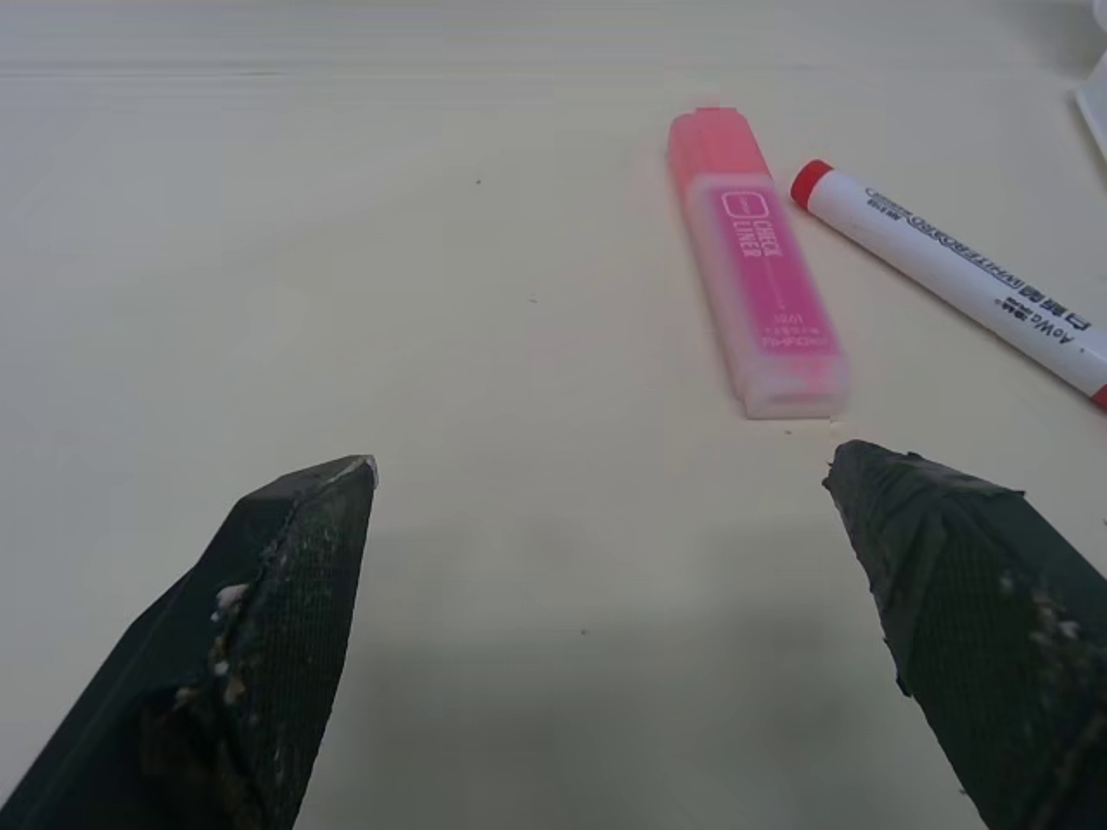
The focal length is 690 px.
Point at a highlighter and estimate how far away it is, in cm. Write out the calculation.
Location: (756, 282)
Edge pixels: (703, 283), (799, 251)
Apparent size = √((799 - 703)² + (283 - 251)²) = 101 px
Actual size ≈ 2.4 cm
Distance = focal length · actual size / apparent size = 690 · 2.4 / 101 = 16.4 cm
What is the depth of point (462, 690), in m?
0.111
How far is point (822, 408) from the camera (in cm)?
15.1
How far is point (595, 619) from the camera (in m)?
0.123
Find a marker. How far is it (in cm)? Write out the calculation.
Location: (953, 275)
Edge pixels: (945, 302), (978, 253)
Apparent size = √((978 - 945)² + (302 - 253)²) = 59 px
Actual size ≈ 1.4 cm
Distance = focal length · actual size / apparent size = 690 · 1.4 / 59 = 16.4 cm
